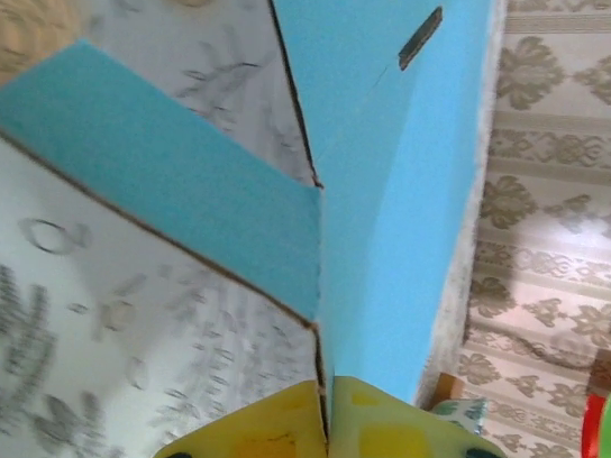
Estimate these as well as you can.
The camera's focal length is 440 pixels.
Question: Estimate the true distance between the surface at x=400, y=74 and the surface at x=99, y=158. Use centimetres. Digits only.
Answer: 16.4

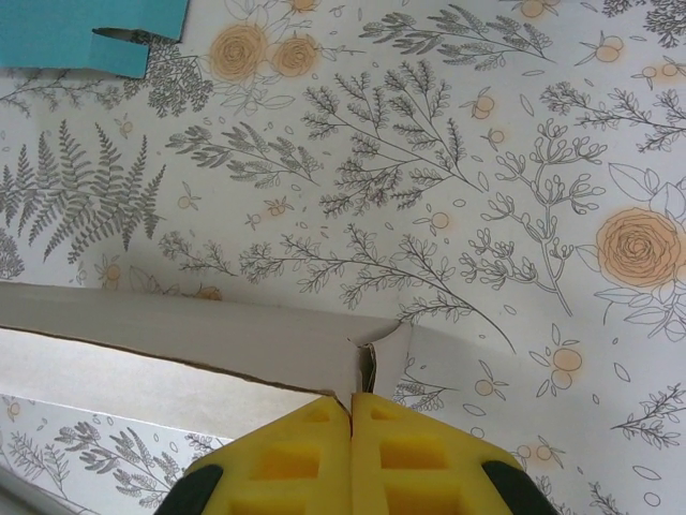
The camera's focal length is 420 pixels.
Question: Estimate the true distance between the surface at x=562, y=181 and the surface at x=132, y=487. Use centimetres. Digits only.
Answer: 30.2

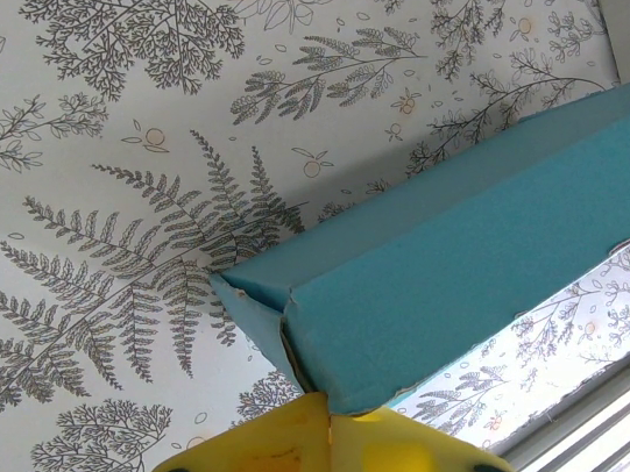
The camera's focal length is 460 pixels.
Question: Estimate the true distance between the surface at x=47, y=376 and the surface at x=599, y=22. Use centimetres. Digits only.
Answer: 36.7

